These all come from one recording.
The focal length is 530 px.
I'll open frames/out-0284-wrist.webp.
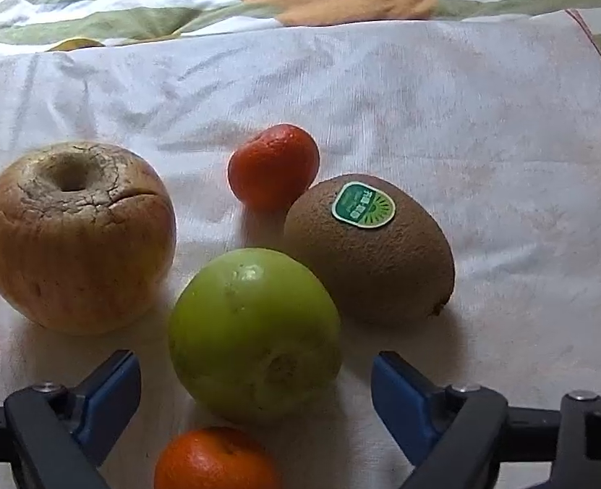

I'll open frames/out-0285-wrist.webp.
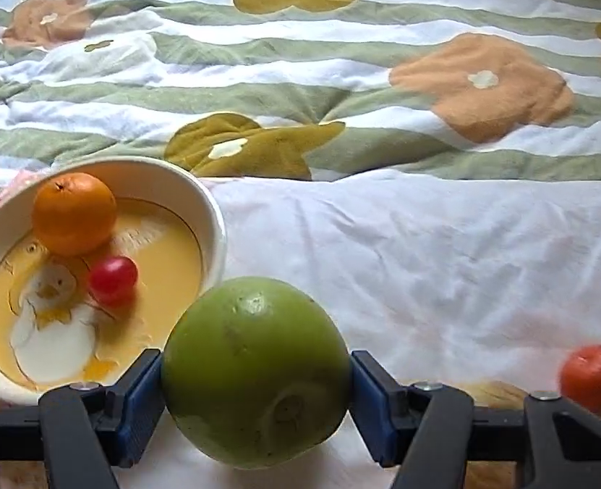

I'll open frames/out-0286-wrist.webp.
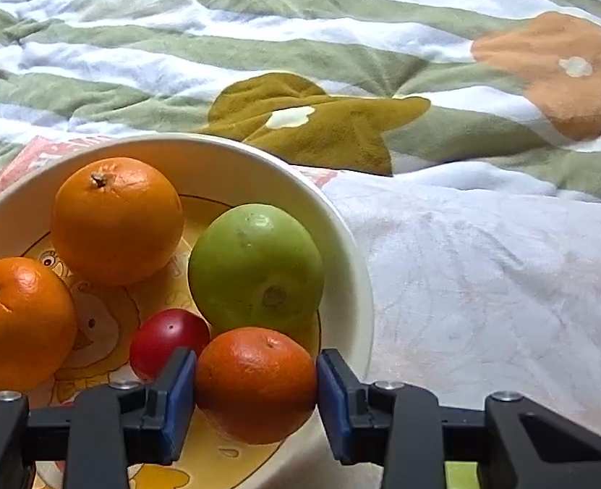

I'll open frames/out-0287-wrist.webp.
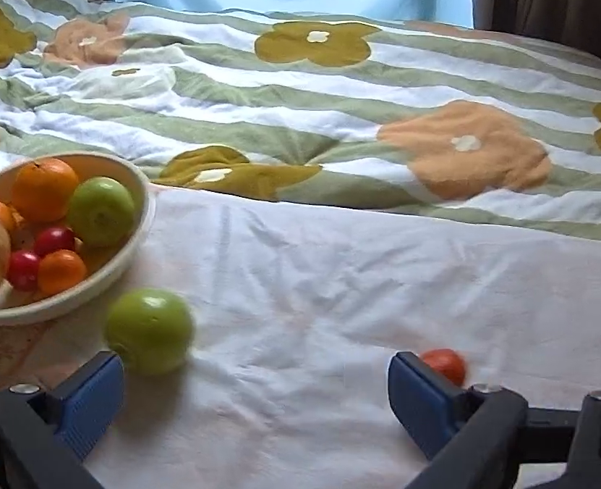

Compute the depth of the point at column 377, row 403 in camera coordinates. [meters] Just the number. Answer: 0.310
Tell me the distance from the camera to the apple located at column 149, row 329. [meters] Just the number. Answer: 0.298
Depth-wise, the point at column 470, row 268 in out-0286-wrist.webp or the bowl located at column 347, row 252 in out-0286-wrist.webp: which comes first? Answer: bowl located at column 347, row 252 in out-0286-wrist.webp
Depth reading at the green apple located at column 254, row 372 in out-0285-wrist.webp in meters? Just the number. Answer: 0.115
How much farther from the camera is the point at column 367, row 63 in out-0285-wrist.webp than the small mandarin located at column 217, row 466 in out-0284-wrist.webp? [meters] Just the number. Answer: 0.706
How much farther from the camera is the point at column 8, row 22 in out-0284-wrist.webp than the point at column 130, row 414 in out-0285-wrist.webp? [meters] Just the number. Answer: 0.692
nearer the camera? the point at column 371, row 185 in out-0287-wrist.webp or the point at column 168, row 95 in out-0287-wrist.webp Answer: point at column 371, row 185 in out-0287-wrist.webp
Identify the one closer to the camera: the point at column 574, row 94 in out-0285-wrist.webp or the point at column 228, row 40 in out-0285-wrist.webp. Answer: point at column 574, row 94 in out-0285-wrist.webp
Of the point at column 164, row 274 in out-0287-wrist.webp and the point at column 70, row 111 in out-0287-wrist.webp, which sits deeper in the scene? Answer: point at column 70, row 111 in out-0287-wrist.webp
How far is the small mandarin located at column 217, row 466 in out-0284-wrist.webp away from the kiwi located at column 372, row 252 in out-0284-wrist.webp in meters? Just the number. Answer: 0.084
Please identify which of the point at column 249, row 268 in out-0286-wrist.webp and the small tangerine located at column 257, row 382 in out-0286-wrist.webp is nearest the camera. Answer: small tangerine located at column 257, row 382 in out-0286-wrist.webp
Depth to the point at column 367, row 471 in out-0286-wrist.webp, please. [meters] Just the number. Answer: 0.196
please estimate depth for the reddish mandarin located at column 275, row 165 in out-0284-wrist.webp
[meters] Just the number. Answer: 0.213
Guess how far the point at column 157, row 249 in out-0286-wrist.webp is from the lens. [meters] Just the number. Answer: 0.224
